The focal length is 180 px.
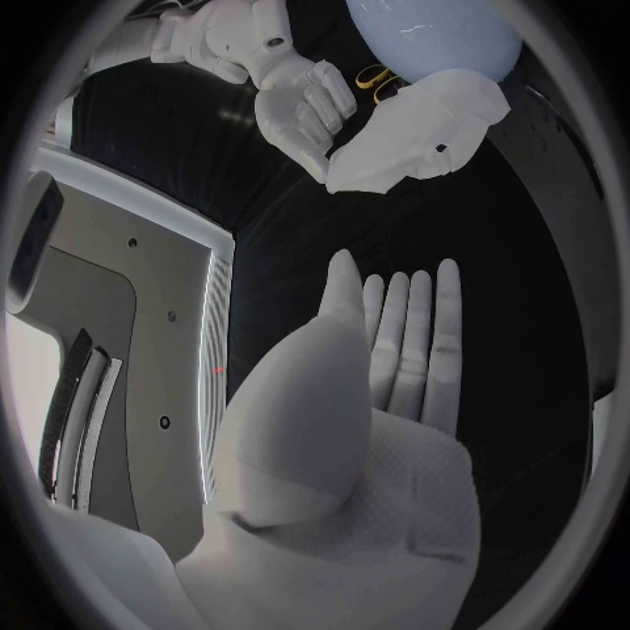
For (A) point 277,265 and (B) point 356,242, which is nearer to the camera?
(B) point 356,242

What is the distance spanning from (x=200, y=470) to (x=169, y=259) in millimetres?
1310

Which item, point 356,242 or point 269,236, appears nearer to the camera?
point 356,242

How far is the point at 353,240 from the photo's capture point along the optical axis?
2.309 ft

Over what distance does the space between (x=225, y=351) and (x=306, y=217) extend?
1034 millimetres

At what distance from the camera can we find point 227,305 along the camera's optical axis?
4.823 feet

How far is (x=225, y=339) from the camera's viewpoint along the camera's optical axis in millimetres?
1354

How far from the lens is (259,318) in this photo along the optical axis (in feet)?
3.57

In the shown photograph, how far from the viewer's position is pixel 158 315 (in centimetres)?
98.3

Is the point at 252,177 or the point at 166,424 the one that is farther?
the point at 252,177

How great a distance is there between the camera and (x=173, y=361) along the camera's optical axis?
1004 millimetres

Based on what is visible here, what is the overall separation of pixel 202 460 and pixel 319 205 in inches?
59.24

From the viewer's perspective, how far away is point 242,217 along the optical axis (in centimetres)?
163.4

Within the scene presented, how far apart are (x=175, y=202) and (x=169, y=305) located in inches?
31.79

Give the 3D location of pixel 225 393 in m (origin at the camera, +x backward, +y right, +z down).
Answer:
(-1.208, -0.704, 0.477)

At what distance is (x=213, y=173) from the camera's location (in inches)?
44.19

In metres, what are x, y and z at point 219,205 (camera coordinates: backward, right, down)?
(-1.438, -0.935, -0.846)
